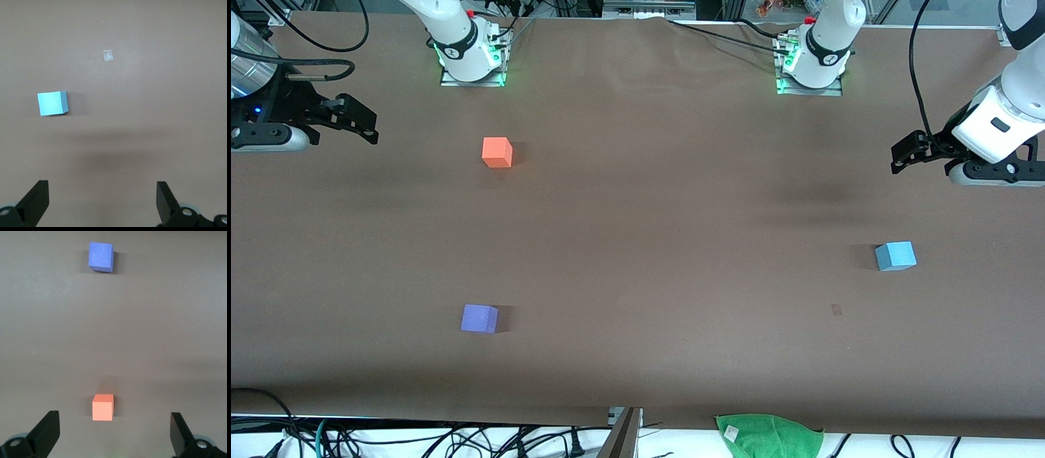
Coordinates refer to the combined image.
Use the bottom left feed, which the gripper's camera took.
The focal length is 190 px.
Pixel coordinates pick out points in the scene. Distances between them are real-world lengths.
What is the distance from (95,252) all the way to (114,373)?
1.190 ft

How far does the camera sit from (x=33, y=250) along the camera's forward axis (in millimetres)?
579

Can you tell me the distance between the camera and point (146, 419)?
64.8 cm

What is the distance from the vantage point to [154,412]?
2.102ft

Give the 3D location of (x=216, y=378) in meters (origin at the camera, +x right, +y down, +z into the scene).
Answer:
(0.344, 0.115, 0.603)

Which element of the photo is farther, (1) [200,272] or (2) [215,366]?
(2) [215,366]

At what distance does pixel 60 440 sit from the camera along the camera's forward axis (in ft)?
2.25

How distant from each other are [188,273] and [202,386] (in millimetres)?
365

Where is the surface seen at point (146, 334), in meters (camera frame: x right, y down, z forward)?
(0.106, -0.031, 0.596)

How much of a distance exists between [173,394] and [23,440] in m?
0.58

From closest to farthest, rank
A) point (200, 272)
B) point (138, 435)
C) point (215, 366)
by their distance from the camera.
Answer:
point (200, 272)
point (215, 366)
point (138, 435)

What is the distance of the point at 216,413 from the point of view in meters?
0.62

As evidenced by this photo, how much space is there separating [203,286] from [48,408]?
646 mm

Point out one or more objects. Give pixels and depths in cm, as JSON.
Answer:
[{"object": "table", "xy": [113, 432], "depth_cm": 66.6}]

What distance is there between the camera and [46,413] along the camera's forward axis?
67.0 centimetres

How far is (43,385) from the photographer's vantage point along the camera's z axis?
65.3 cm

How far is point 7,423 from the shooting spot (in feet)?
2.25

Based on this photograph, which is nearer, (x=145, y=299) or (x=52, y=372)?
(x=145, y=299)
